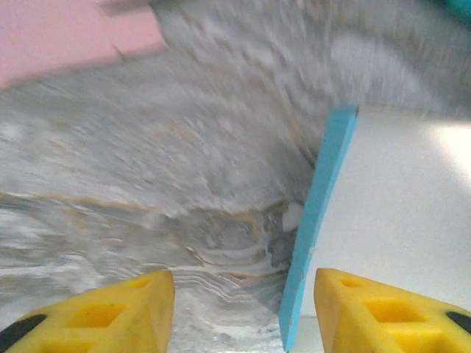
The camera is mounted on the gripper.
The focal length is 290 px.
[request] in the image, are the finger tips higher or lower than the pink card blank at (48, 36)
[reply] In the image, the finger tips appear lower than the pink card blank at (48, 36).
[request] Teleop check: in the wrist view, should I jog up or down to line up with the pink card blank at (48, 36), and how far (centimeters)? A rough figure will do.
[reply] 7 centimeters up in the tool frame.
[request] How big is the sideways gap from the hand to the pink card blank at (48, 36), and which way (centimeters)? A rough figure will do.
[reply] Roughly 11 centimeters left for the pink card blank at (48, 36).
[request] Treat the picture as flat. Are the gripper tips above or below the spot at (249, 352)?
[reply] In the picture, the gripper tips are above the spot at (249, 352).
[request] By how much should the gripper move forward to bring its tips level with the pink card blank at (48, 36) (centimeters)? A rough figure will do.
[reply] Something like 11 centimeters.
